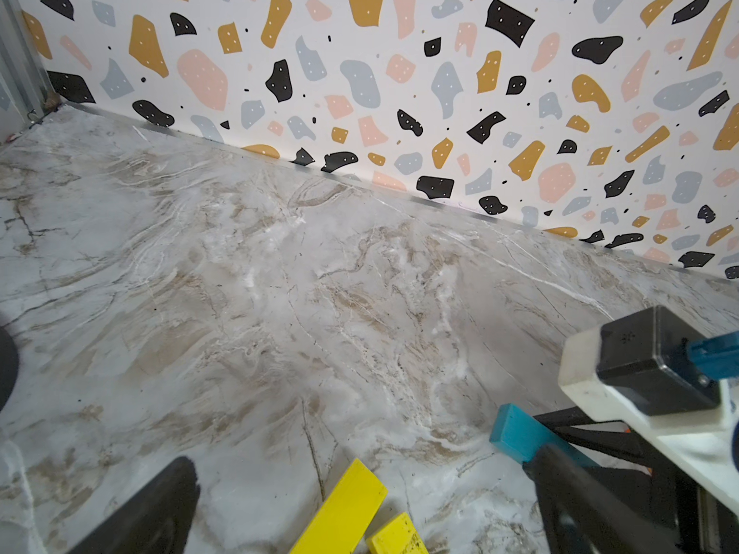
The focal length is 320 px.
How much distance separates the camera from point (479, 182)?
Approximately 0.495 m.
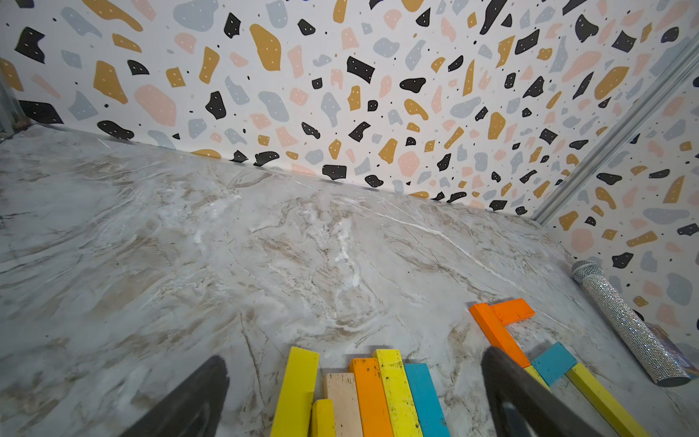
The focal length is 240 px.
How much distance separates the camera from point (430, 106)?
Approximately 0.503 m.
